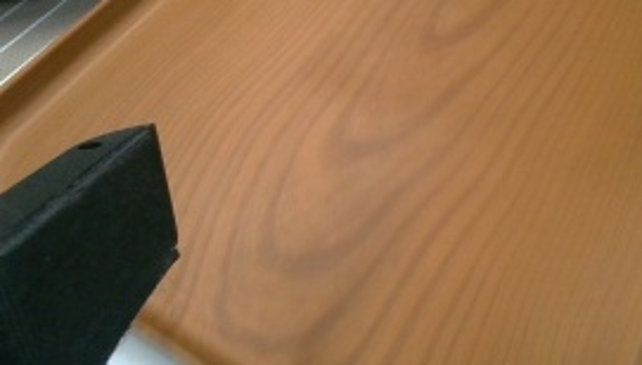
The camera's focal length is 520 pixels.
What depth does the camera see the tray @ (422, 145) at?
About 21.3 centimetres
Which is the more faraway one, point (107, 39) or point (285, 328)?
Point (107, 39)
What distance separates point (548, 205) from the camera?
About 20.3 centimetres
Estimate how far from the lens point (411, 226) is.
About 19.9 centimetres
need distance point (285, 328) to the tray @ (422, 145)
About 9.2 centimetres
